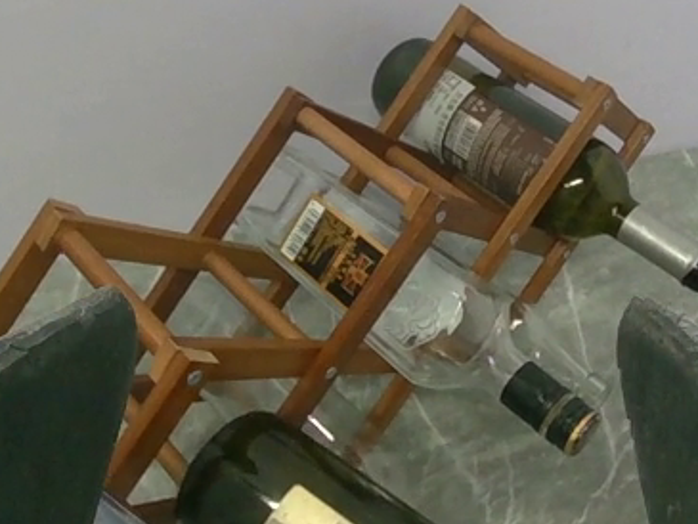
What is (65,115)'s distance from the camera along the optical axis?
63.9cm

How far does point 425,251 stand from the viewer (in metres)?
0.46

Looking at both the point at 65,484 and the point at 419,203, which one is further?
the point at 419,203

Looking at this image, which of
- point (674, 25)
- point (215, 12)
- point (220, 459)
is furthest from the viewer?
point (674, 25)

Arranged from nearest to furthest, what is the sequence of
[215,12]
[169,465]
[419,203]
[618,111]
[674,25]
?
1. [419,203]
2. [169,465]
3. [618,111]
4. [215,12]
5. [674,25]

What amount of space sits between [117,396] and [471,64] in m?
0.51

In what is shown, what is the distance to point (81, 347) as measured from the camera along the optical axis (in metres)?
0.13

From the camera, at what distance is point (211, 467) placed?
0.39 metres

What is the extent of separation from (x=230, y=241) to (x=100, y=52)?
19.2 cm

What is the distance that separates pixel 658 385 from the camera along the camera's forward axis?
124mm

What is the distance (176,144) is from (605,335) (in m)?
0.38

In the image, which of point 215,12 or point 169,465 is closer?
point 169,465

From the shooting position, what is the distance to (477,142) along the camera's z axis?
1.888 feet

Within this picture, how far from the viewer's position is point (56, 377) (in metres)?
0.12

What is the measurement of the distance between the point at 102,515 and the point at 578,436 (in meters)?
0.26

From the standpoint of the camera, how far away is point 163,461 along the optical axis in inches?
19.44

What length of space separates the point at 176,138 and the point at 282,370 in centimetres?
30.4

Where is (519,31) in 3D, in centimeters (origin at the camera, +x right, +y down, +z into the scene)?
(14.5, -19.7, 68.5)

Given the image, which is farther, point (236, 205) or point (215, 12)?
point (215, 12)

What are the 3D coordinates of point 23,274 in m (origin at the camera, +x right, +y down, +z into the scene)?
(-0.165, 0.006, 0.434)

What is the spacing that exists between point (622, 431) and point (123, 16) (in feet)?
1.55

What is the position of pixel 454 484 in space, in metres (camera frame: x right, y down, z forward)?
(0.074, 0.154, 0.580)

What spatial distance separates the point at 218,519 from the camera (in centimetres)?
38.3
